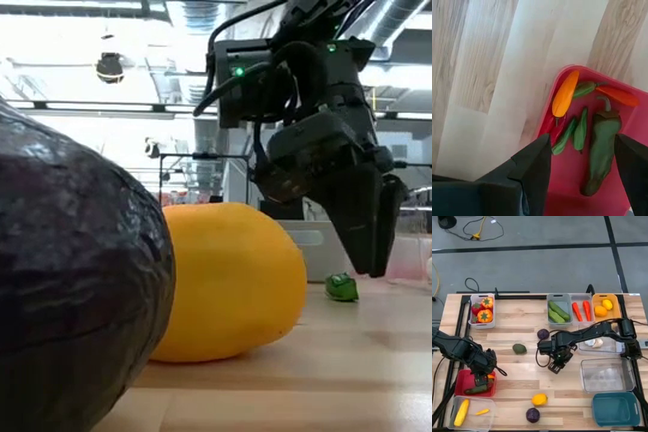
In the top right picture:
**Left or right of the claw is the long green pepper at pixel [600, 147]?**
right

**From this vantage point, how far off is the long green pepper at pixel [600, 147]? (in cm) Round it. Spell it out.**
twenty-two centimetres

